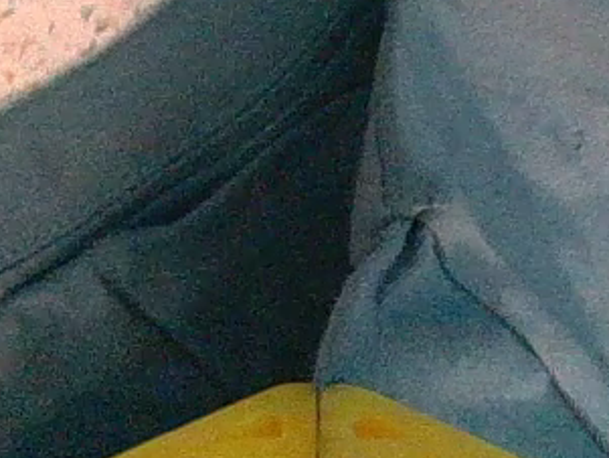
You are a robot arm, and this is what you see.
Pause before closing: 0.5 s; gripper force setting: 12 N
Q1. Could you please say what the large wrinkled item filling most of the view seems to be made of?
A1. Woven or knitted fabric

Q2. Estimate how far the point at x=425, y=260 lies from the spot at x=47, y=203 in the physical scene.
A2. Approximately 7.3 cm

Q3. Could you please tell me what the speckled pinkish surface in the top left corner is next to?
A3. Dark bluish-grey fabric

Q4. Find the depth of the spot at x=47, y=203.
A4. Approximately 14.5 cm

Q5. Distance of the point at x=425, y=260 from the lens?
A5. Approximately 15.7 cm

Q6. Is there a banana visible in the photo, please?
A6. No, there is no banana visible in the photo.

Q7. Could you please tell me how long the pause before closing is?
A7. 0.5 s

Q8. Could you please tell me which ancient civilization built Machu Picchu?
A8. The Inca

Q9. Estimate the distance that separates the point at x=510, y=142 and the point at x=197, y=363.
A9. Approximately 8.4 cm

